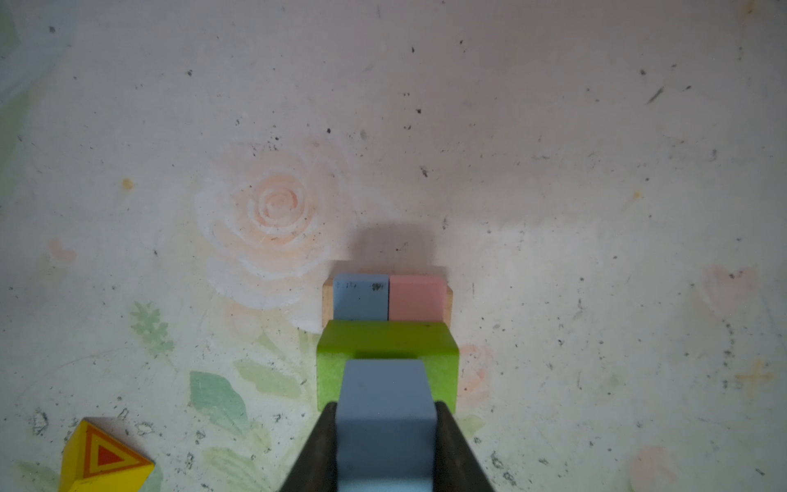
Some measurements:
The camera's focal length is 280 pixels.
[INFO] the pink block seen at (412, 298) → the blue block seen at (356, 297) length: 2.8 centimetres.
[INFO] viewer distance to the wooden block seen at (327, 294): 15.5 centimetres.
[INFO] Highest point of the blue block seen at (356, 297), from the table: 3.0 centimetres.
